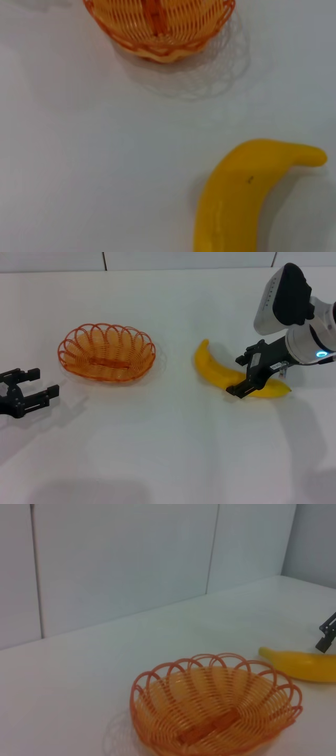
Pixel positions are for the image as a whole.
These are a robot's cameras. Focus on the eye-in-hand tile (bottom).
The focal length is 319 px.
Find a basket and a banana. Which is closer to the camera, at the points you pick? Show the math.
Basket: at (215, 711), depth ≈ 32.5 cm
Banana: at (304, 665), depth ≈ 40.8 cm
Depths: 32.5 < 40.8
Closer to the camera: basket
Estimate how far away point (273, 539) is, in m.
0.82
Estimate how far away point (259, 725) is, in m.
0.31
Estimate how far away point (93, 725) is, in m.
0.31
